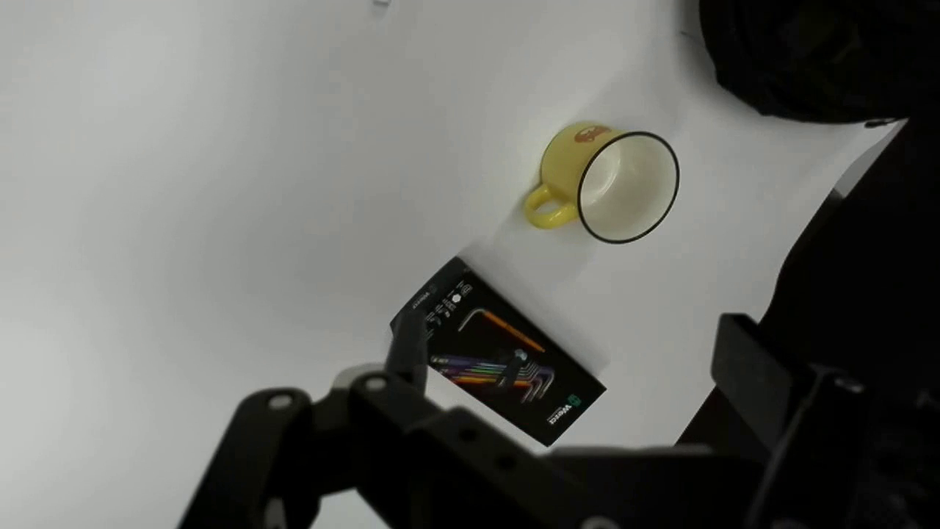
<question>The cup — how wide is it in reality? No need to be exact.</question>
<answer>~0.12 meters</answer>
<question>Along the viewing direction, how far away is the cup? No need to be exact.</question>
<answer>~0.53 meters</answer>
